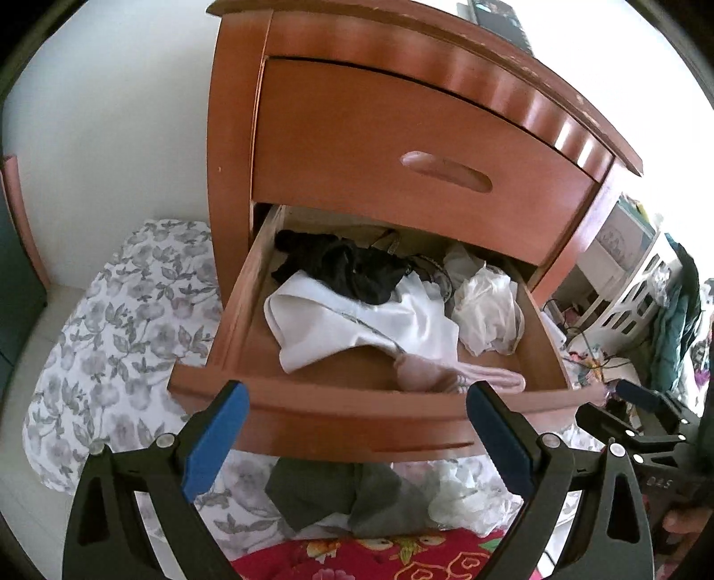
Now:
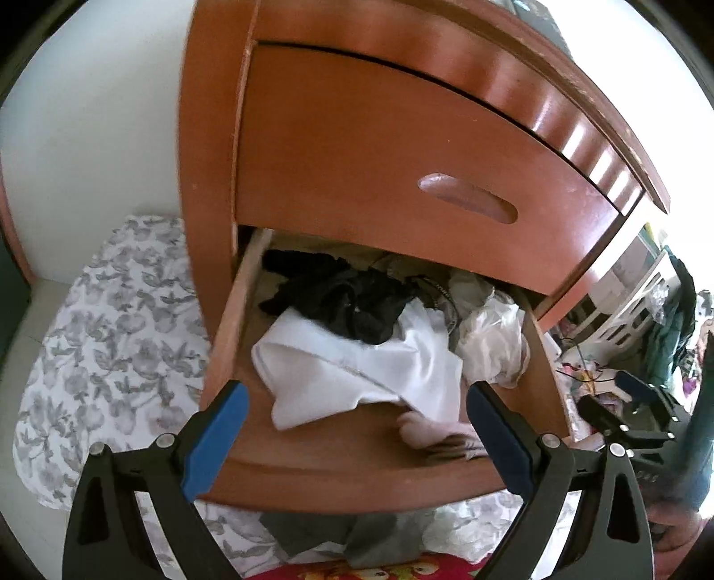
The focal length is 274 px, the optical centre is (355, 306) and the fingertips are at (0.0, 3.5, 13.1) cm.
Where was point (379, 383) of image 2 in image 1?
[377, 330]
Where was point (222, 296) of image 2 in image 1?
[238, 263]
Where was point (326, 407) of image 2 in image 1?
[328, 347]
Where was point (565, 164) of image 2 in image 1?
[528, 136]
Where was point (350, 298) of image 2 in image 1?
[348, 257]
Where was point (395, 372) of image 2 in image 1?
[393, 326]
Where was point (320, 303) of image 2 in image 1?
[322, 258]
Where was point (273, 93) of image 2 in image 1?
[282, 96]
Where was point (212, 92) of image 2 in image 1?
[235, 95]
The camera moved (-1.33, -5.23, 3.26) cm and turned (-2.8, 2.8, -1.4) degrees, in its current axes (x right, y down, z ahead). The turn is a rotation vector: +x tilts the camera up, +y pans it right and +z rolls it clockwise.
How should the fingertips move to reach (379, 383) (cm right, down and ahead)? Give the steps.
In image 1: (377, 330)
Lens distortion: small
Corrected for the turn = (377, 330) rotated by (2.8, -2.8, 1.4) degrees = (363, 317)
Shift in y = 317 - 383 = -66 px
Pixels from centre = 317 - 306 = 11 px
Depth = (focal length * move down - pixels from centre * move ahead) / shift = (274 * (-5.23) - 11 * 3.26) / (-66) = (-1433.02 - 35.86) / (-66) = -1468.88 / (-66) = 22.3 cm
Right of the camera = (x - centre x) * depth / focal length = (379 - 355) * 22.3 / 274 = 2.0 cm
Down from the camera = (y - centre y) * depth / focal length = (383 - 306) * 22.3 / 274 = 6.3 cm
From the fingertips = (right, down, depth) - fingertips = (2.0, 6.3, 22.3) - (0.0, 3.5, 13.1) = (2.0, 2.8, 9.2) cm
Is that point where the fingertips would close? no
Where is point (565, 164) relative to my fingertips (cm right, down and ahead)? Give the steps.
In image 1: (528, 136)
Lens distortion: too large to triangulate
Estimated depth ≈ 15.8 cm
Right of the camera ≈ 17.9 cm
Down from the camera ≈ -12.1 cm
From the fingertips = (right, down, depth) - fingertips = (17.9, -12.1, 15.8) - (0.0, 3.5, 13.1) = (17.9, -15.6, 2.7) cm
Is that point where the fingertips would close? no
